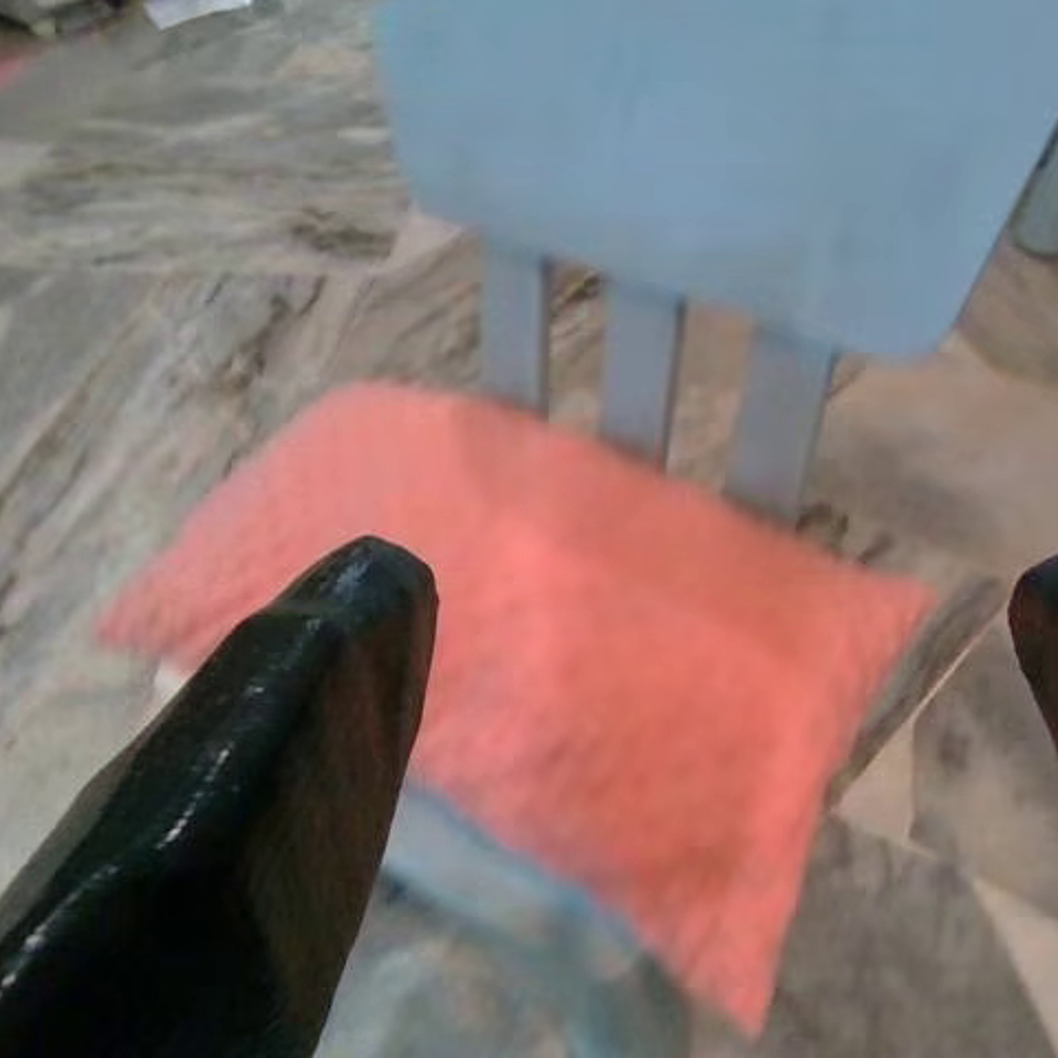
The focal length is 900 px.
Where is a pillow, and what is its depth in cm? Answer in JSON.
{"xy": [545, 596], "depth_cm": 44.5}
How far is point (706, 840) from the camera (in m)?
0.391
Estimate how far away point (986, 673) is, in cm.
84.8
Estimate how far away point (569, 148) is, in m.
0.452
